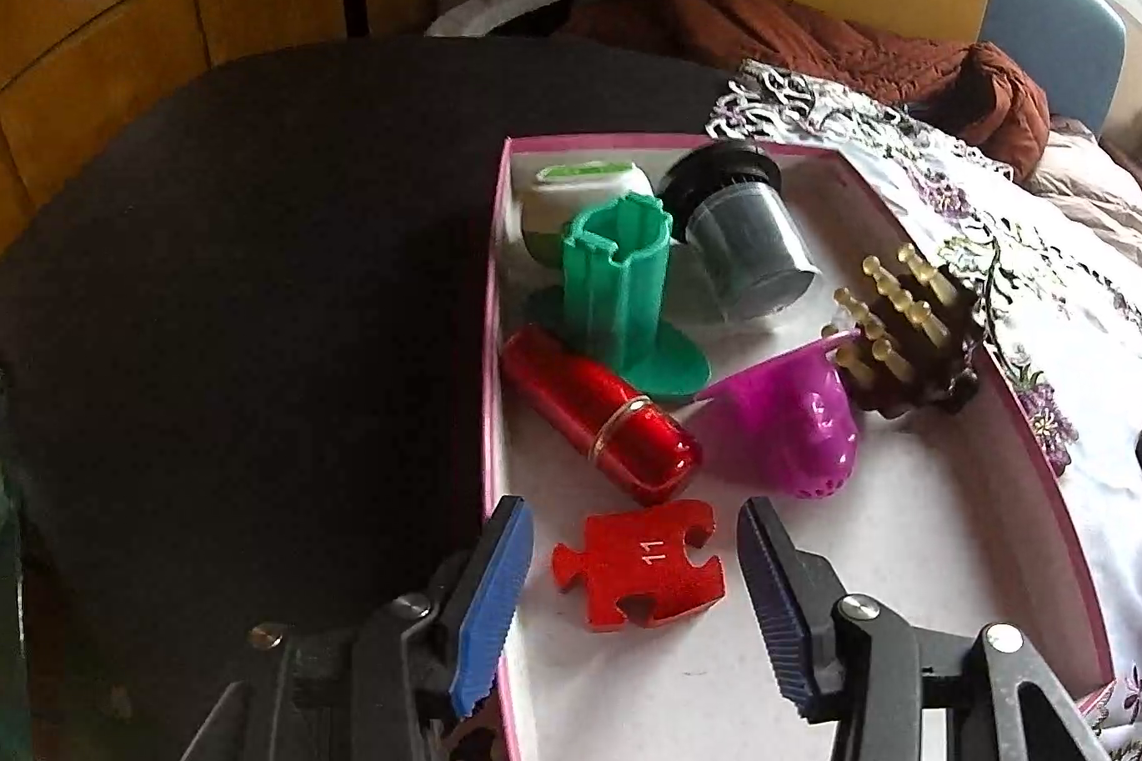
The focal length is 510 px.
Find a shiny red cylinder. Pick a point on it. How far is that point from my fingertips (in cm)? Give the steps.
Where the fingertips would meet: at (633, 504), depth ~ 13.1 cm
Shiny red cylinder: at (603, 423), depth ~ 14.9 cm
Ahead = object depth - fingertip depth = 14.9 - 13.1 = 1.8 cm
Right of the fingertips ~ -0.9 cm
Down from the fingertips ~ -1.9 cm
Distance = sqrt(ahead**2 + right**2 + down**2) = sqrt(1.8**2 + (-0.9)**2 + (-1.9)**2) = 2.8 cm
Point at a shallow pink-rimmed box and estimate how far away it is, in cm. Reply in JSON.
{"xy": [1054, 506], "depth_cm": 13.7}
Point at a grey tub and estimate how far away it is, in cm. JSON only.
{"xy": [745, 247], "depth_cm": 18.1}
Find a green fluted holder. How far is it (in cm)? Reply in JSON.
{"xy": [620, 289], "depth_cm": 14.9}
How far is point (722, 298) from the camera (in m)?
0.19
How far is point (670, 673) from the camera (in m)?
0.13
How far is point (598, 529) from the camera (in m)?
0.14
